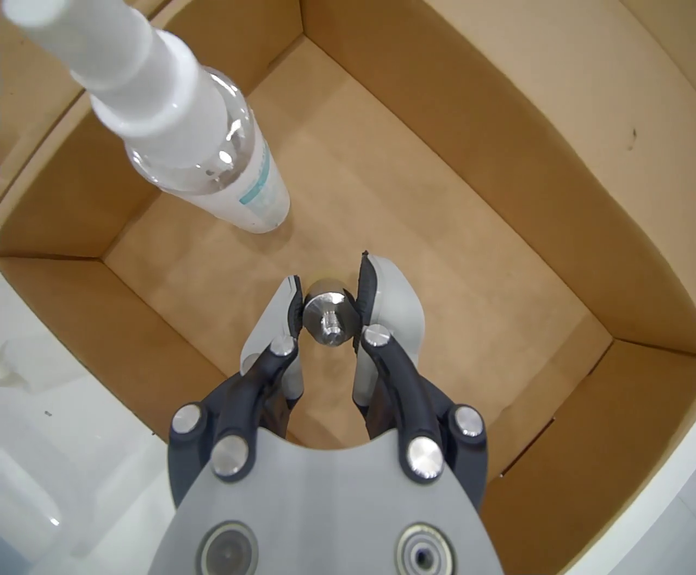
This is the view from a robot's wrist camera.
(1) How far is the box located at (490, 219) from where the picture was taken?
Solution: roughly 17.1 cm
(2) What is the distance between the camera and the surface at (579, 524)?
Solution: roughly 11.9 cm
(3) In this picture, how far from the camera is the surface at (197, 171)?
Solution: roughly 7.4 cm
